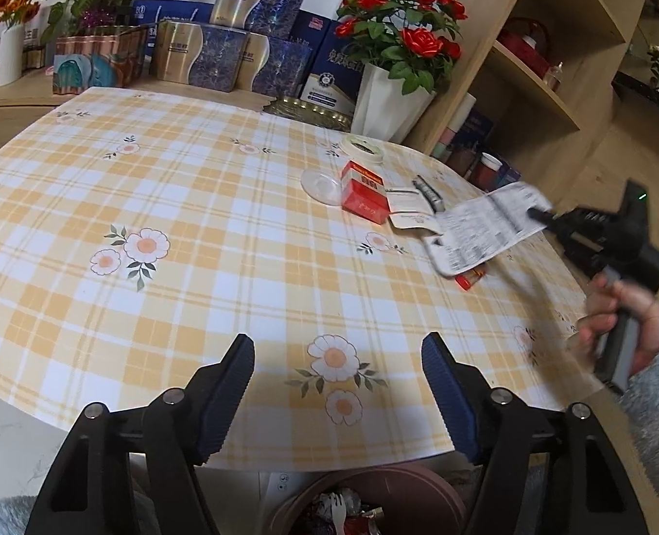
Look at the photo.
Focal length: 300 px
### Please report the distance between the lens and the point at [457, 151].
Close to 727 mm.

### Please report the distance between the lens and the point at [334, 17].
Close to 631 mm.

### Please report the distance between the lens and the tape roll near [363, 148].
Close to 497 mm.

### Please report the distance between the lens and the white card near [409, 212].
Close to 387 mm.

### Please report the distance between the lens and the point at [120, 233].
Close to 205 mm.

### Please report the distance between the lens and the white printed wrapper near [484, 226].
Close to 343 mm.

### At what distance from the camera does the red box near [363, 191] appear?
Roughly 347 mm from the viewpoint.

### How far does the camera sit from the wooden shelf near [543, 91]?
Maybe 506 mm.

